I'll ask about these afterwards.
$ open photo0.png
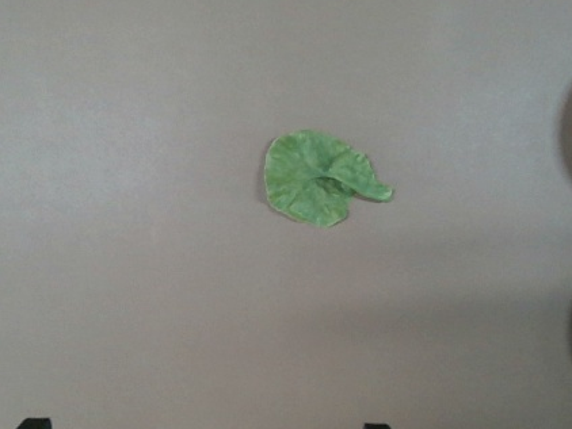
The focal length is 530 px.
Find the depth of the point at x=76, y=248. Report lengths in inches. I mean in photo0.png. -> about 23.6 in
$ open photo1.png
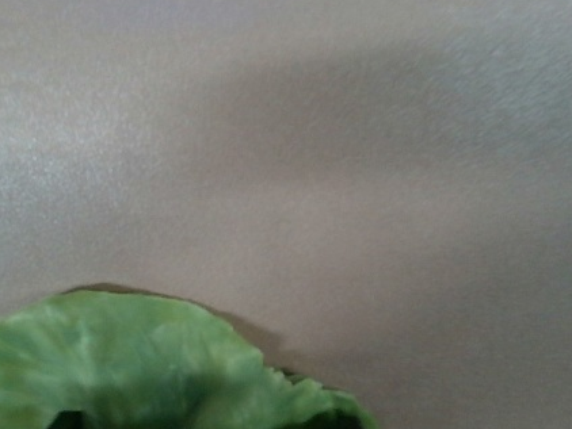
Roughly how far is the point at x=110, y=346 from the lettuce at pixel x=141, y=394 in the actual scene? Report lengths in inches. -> about 0.6 in
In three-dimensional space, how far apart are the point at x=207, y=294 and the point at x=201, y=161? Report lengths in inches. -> about 1.4 in
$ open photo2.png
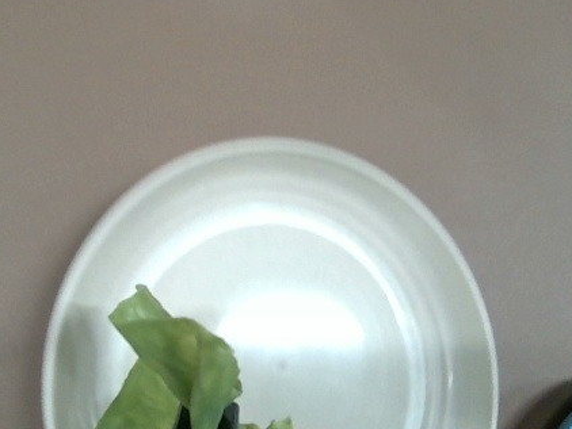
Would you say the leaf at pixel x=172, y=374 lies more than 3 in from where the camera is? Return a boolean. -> true
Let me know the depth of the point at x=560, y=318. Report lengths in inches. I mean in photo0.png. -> about 25.5 in
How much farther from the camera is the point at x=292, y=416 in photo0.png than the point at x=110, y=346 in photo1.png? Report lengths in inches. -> 19.6 in
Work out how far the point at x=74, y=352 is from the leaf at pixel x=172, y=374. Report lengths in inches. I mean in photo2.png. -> about 2.4 in
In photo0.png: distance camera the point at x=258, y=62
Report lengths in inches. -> about 23.9 in
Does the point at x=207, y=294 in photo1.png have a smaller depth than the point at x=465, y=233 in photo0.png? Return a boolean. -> true
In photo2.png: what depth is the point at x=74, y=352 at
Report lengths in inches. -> about 7.3 in
